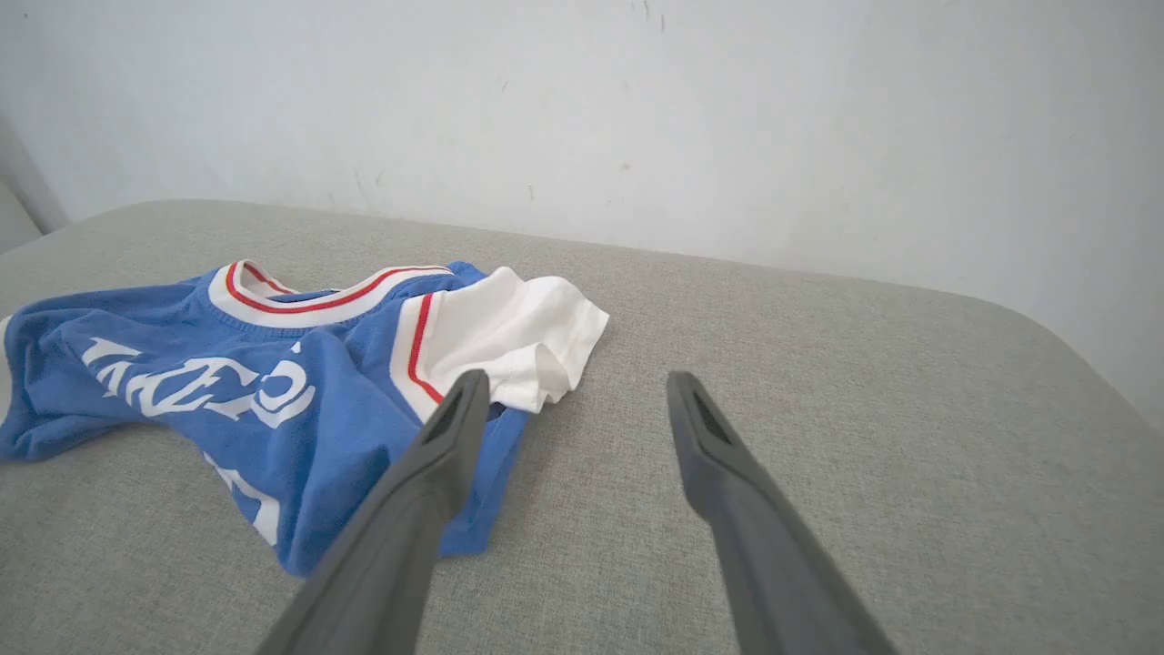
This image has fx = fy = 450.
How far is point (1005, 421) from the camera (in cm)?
26.8
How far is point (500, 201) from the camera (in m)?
0.602
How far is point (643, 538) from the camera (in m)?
0.199
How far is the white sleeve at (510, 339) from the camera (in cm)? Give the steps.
Physical size ≈ 12.8 cm
Edges: (394, 348), (601, 333)
Apparent size = sqrt((601 - 394)^2 + (348 - 333)^2) = 208 px
Depth = focal length * physical size / apparent size = 450 * 12.8 / 208 = 27.7 cm
